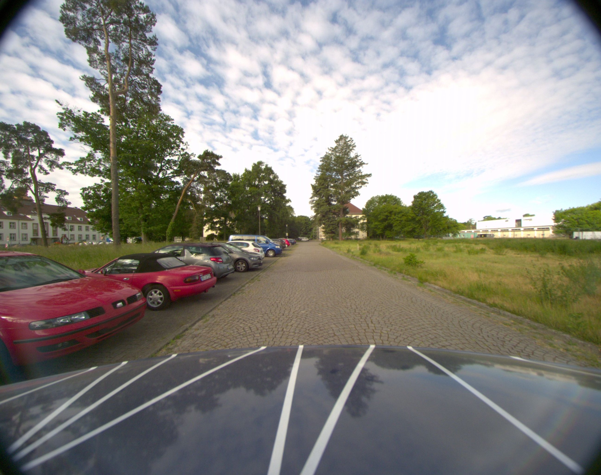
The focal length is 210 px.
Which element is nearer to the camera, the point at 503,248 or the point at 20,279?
the point at 20,279

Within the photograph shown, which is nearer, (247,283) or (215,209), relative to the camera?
(247,283)

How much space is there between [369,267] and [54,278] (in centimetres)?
1164

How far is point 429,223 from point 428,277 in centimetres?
4227

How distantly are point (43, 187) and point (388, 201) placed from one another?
8504 centimetres

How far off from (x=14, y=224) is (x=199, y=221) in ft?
261

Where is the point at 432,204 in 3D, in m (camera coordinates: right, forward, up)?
(28.04, 45.13, 7.44)

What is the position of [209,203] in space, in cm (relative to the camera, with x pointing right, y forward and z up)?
(-1924, 4399, 747)

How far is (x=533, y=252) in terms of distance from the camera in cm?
1551

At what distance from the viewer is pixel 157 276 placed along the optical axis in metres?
4.89

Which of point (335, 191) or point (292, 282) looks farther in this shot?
point (335, 191)

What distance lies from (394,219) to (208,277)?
59.1 m

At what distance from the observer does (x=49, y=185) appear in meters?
37.2

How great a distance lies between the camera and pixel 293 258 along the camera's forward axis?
16807mm

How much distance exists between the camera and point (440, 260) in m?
14.2

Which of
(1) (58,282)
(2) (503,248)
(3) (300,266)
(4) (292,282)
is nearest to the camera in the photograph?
(1) (58,282)

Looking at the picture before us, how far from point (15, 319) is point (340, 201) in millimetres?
56549

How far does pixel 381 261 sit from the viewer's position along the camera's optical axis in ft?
41.5

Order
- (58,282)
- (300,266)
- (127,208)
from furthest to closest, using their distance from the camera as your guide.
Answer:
(127,208)
(300,266)
(58,282)

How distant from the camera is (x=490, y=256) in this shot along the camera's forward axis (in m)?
15.1

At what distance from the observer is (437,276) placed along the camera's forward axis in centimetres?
777

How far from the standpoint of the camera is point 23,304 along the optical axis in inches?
109

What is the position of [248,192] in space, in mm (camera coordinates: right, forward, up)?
(-16690, 66184, 14838)
